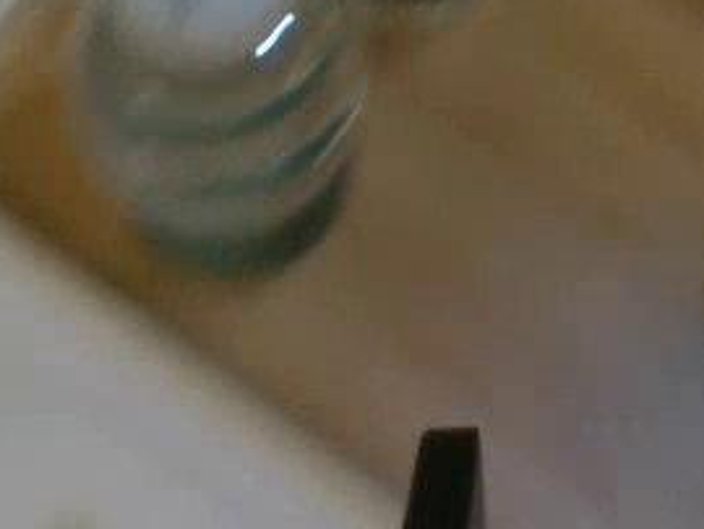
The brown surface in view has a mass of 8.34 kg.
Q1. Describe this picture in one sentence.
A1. A blurry close-up shows a clear, ridged container on a brown surface, with a pale area at the lower left and a dark gripper finger at the bottom.

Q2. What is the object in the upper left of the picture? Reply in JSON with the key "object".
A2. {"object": "clear glass container"}

Q3. Let me know the depth of the surface at (509, 334). Use inches.
A3. 16.8

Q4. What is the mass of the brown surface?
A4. The brown surface has a mass of 8.34 kg.

Q5. Give me the direct distance from the point seen at (564, 329) to the surface at (3, 29). Use inches.
A5. 6.7

Q6. Kindly provide the distance between the surface at (509, 334) and the surface at (400, 316). Use inches.
A6. 1.2

Q7. Guess how far the point seen at (564, 329) is from the lens. Use inches.
A7. 16.8

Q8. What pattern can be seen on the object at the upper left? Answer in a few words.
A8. Curved ridges or bands

